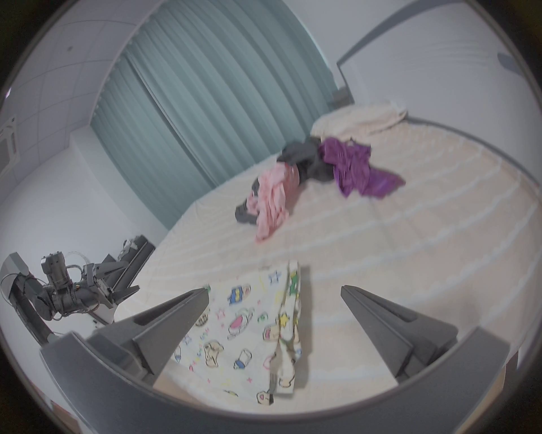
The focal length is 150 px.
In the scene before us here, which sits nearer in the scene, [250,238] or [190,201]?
[250,238]

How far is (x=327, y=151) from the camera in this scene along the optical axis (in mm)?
384

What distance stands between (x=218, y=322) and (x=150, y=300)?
0.532 metres

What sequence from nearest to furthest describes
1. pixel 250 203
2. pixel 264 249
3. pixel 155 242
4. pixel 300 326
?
pixel 300 326, pixel 264 249, pixel 250 203, pixel 155 242

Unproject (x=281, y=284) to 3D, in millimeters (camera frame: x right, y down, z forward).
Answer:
(19, 110, 232)

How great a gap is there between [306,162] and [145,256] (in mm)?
2819

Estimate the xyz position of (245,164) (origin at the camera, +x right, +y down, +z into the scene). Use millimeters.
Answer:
(-291, -620, 1614)

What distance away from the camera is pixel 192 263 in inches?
20.83

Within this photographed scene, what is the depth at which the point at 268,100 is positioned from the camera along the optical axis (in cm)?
118.0

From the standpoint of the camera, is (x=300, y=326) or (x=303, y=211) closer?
(x=300, y=326)

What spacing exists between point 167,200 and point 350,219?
8.340 ft

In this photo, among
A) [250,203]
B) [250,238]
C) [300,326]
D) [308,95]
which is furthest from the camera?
[308,95]

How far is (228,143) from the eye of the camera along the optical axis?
58.29 inches

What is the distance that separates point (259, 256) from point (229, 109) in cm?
154.9

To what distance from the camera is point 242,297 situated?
10.21 inches

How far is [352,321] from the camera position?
0.160 meters

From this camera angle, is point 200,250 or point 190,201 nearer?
point 200,250

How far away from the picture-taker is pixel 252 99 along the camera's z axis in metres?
1.184

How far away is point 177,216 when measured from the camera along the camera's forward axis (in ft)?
7.328

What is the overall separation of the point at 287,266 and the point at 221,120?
5.406 feet

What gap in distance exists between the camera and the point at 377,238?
8.98 inches

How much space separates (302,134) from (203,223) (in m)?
1.247

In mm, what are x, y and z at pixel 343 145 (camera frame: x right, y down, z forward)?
(218, -216, 383)
